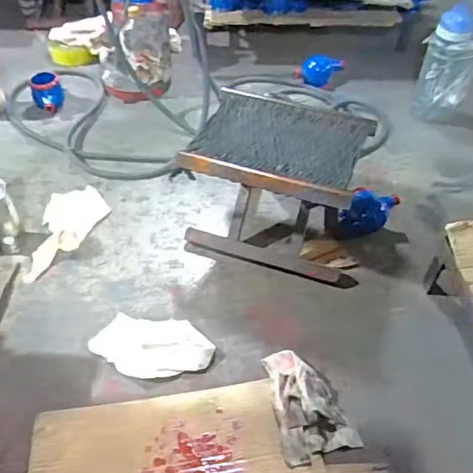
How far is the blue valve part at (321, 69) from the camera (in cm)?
151.2
